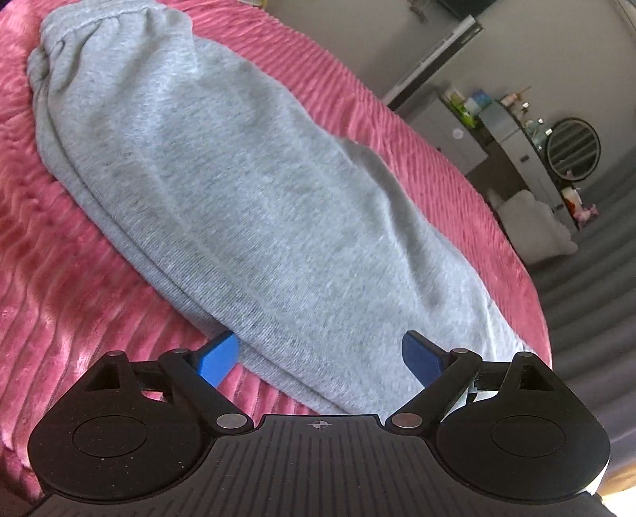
Operator: How far is the spot at (x=481, y=79) away from the plush pink ribbed blanket located at (x=60, y=278)? Report lengths in cm.
Robot: The spot at (x=481, y=79) and the plush pink ribbed blanket located at (x=60, y=278) are 192.8 centimeters apart.
Operator: Guess how far the spot at (x=313, y=307) is from the lens. Report lengths in cm.
Robot: The z-distance from the camera to the spot at (x=313, y=307) is 19.2 centimeters.
Operator: distance camera the spot at (x=516, y=220)
Report lengths in cm.
Robot: Looking through the camera, the spot at (x=516, y=220) is about 130.9 centimeters away.
Operator: As seen in the photo, which lies farther from the camera: the spot at (x=168, y=245) or the grey cabinet located at (x=513, y=159)?
Robot: Comparing the spot at (x=168, y=245) with the grey cabinet located at (x=513, y=159), the object at greater depth is the grey cabinet located at (x=513, y=159).
Operator: What's the depth of the plush pink ribbed blanket located at (x=60, y=278) in this frame? Report lengths in cm.
Robot: The distance between the lens and the plush pink ribbed blanket located at (x=60, y=278) is 10.6 centimeters.
Operator: Depth of the spot at (x=467, y=74) from the viewer? Report lengths in cm.
Robot: From where the picture was taken, the spot at (x=467, y=74) is about 131.7 centimeters away.
Operator: Need to know how much deeper the spot at (x=481, y=79) is than the spot at (x=276, y=248). Report lengths in cm.
Robot: Compared with the spot at (x=276, y=248), the spot at (x=481, y=79) is farther from the lens by 111.4 centimeters.
Operator: Please report the distance between the lens and the spot at (x=264, y=157). Report lengths in cm.
Robot: The spot at (x=264, y=157) has a depth from the camera of 21.5 centimeters.
